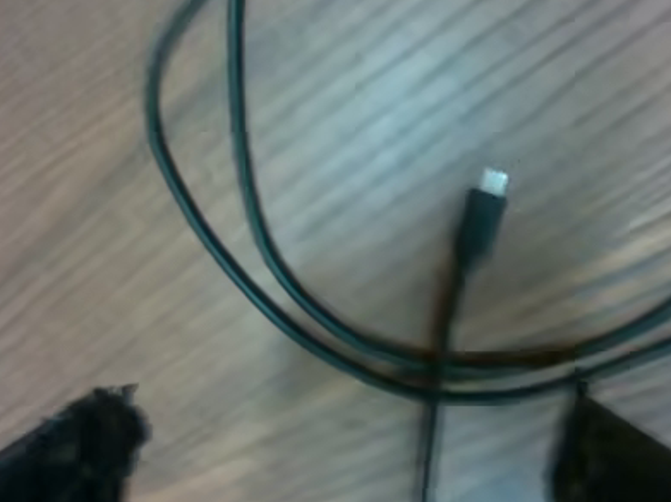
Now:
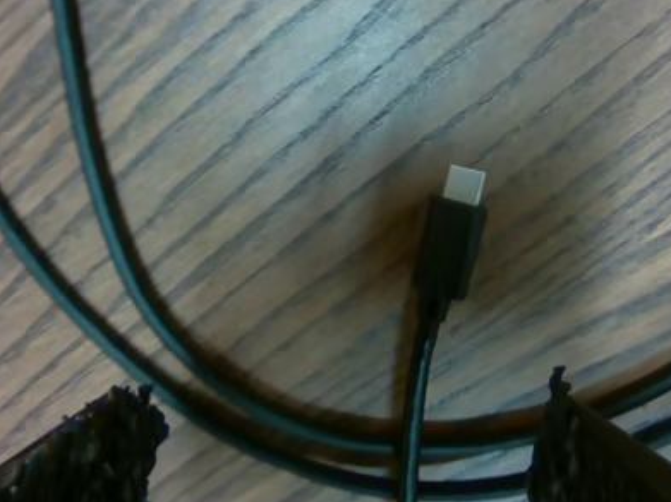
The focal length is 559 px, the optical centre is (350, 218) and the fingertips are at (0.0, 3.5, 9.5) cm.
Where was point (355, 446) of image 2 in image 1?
[402, 363]
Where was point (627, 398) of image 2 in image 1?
[595, 344]
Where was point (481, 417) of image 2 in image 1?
[493, 352]
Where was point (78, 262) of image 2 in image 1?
[222, 220]
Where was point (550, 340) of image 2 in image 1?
[546, 300]
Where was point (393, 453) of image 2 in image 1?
[429, 368]
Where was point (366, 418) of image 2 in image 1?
[412, 347]
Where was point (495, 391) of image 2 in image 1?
[504, 334]
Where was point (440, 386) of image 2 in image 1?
[465, 326]
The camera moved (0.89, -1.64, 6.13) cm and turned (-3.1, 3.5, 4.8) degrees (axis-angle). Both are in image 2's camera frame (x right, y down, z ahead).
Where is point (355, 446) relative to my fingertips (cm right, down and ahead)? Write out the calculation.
Match in image 1: (402, 363)
Lens distortion: small
Corrected for the turn = (402, 363) rotated by (3.1, -3.5, -4.8) degrees = (378, 327)
Disparity in y = 327 - 446 = -119 px
Pixels from centre = 327 - 218 = 109 px
Depth = (focal length * move down - pixels from centre * move ahead) / disparity = (559 * (-1.64) - 109 * 6.13) / (-119) = (-916.76 - 668.17) / (-119) = -1584.93 / (-119) = 13.3 cm
Right of the camera = (x - centre x) * depth / focal length = (355 - 350) * 13.3 / 559 = 0.1 cm
Down from the camera = (y - centre y) * depth / focal length = (446 - 218) * 13.3 / 559 = 5.4 cm
From the fingertips = (right, down, depth) - fingertips = (0.1, 5.4, 13.3) - (0.0, 3.5, 9.5) = (0.1, 1.9, 3.8) cm
Would closing now pinch that exact spot? no
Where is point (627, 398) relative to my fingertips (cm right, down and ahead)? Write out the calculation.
Match in image 1: (595, 344)
Lens distortion: small
Corrected for the turn = (595, 344) rotated by (3.1, -3.5, -4.8) degrees = (561, 291)
Disparity in y = 291 - 398 = -107 px
Pixels from centre = 291 - 218 = 73 px
Depth = (focal length * move down - pixels from centre * move ahead) / disparity = (559 * (-1.64) - 73 * 6.13) / (-107) = (-916.76 - 447.49) / (-107) = -1364.25 / (-107) = 12.8 cm
Right of the camera = (x - centre x) * depth / focal length = (627 - 350) * 12.8 / 559 = 6.3 cm
Down from the camera = (y - centre y) * depth / focal length = (398 - 218) * 12.8 / 559 = 4.1 cm
From the fingertips = (right, down, depth) - fingertips = (6.3, 4.1, 12.8) - (0.0, 3.5, 9.5) = (6.3, 0.6, 3.3) cm
Would closing now pinch that exact spot? no
